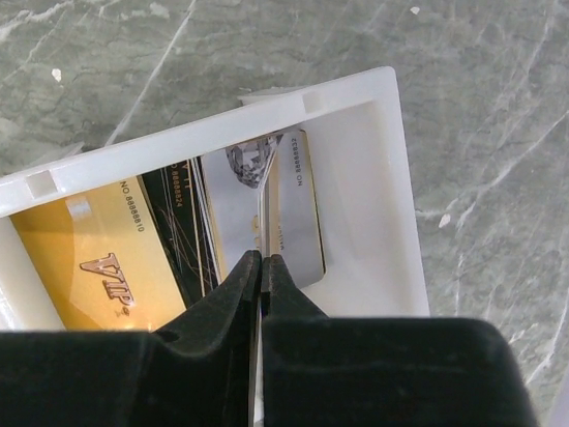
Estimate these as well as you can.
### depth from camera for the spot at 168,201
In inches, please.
7.6 in.

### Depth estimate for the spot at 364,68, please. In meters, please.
The spot at 364,68 sits about 0.229 m away.

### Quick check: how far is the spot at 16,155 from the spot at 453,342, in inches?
About 7.9 in apart.

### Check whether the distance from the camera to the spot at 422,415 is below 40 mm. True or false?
True

